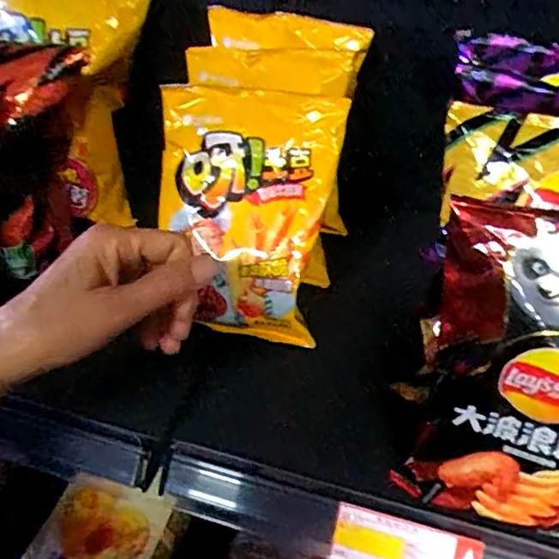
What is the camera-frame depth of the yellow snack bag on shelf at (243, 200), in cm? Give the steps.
Edge pixels: (256, 90), (256, 337)
Physical size parallel to the image plane: about 21.2 cm
Apparent size = 337 - 90 = 247 px
Focal length: about 560 px
Distance from the camera = focal length * physical size / apparent size = 560 * 21.2 / 247 = 48.1 cm
